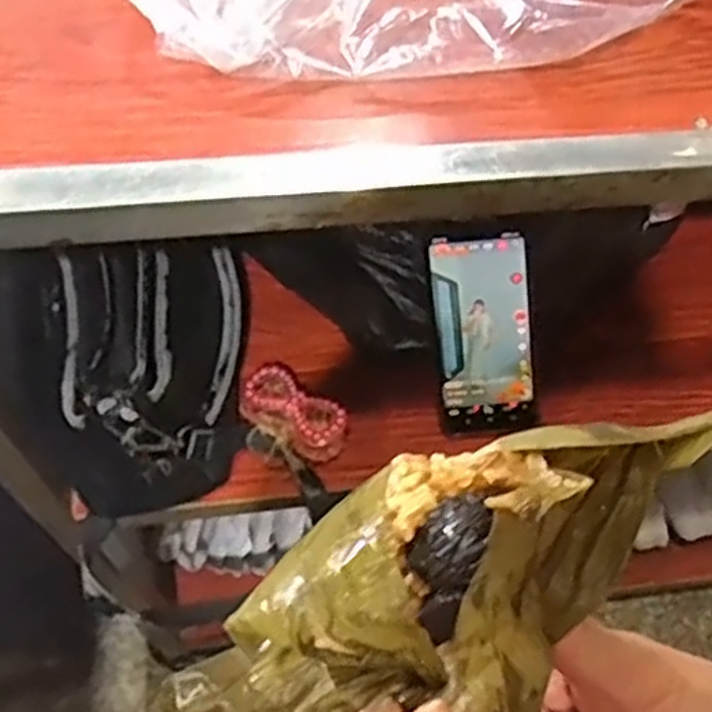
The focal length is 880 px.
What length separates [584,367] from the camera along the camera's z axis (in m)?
0.713

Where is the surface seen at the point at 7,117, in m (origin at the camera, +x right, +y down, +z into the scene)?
(-0.164, -0.114, 0.446)

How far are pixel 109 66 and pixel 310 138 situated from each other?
11.3cm

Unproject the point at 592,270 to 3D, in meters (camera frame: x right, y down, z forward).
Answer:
(0.202, -0.073, 0.728)

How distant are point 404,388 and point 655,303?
234 mm

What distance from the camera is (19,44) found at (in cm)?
47.9

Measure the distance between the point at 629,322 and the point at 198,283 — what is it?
36.6 cm

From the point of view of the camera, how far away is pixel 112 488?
652mm

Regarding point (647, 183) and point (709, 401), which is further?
point (709, 401)

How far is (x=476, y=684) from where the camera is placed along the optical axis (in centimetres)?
21.5

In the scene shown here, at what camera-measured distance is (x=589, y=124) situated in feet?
1.416

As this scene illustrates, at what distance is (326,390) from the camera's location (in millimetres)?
726

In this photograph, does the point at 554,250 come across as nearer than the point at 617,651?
No

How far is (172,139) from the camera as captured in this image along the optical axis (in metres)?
0.435

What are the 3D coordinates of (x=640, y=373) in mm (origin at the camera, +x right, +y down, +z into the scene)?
(241, 14, 721)

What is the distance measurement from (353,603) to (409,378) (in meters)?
0.507

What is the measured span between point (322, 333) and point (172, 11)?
342 mm

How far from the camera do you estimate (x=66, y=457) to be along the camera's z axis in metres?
0.633

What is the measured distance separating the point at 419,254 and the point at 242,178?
24.1 centimetres

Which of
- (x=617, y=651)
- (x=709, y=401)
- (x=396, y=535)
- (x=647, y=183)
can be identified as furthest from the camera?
(x=709, y=401)

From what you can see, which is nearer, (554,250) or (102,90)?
(102,90)

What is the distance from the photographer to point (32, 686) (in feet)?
3.427

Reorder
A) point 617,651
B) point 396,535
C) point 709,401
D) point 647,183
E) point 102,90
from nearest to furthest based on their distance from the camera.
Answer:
point 396,535
point 617,651
point 647,183
point 102,90
point 709,401
